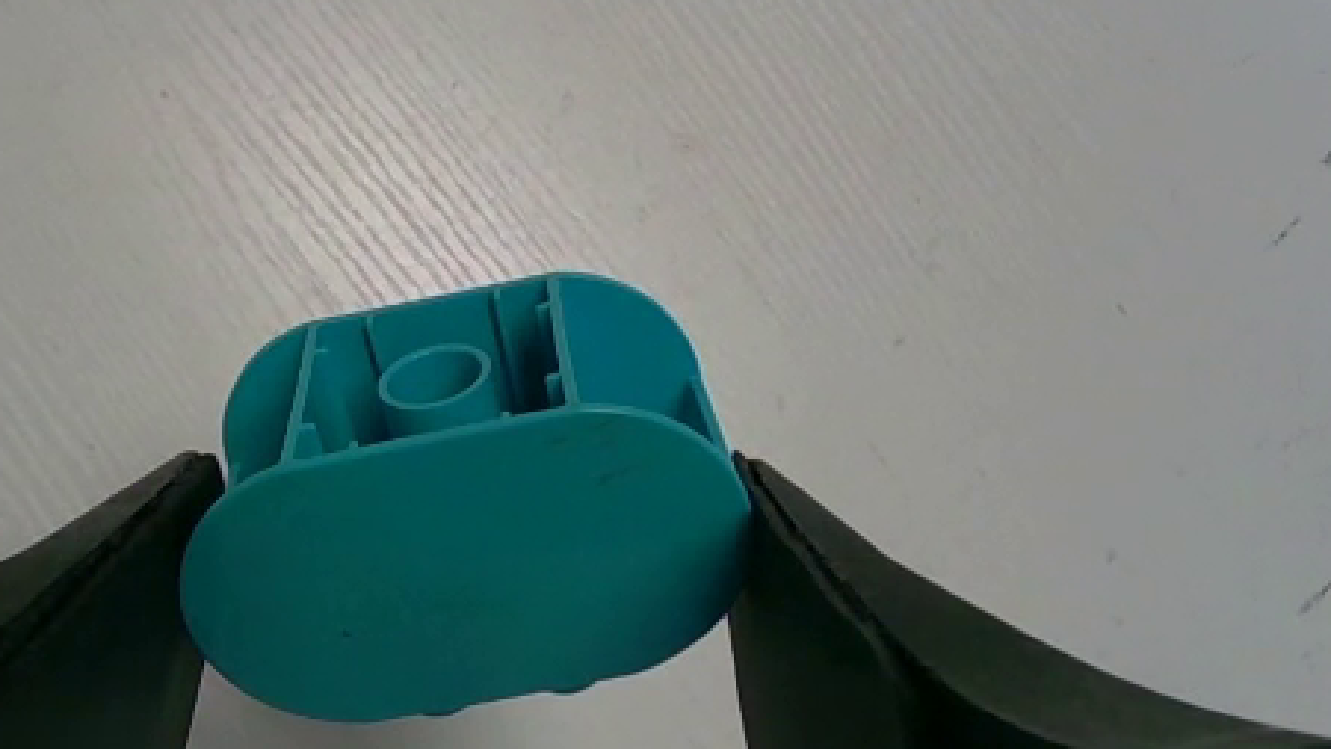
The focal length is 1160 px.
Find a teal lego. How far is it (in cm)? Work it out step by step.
Location: (486, 501)
Opposite edges: (189, 556), (725, 450)
Size in pixels = sqrt((725 - 189)^2 + (556 - 450)^2) = 546 px
True size: about 5.7 cm
Distance from the camera = focal length * true size / size in pixels = 1160 * 5.7 / 546 = 12.1 cm
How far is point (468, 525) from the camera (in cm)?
12.1
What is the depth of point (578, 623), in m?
0.129
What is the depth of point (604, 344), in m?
0.142
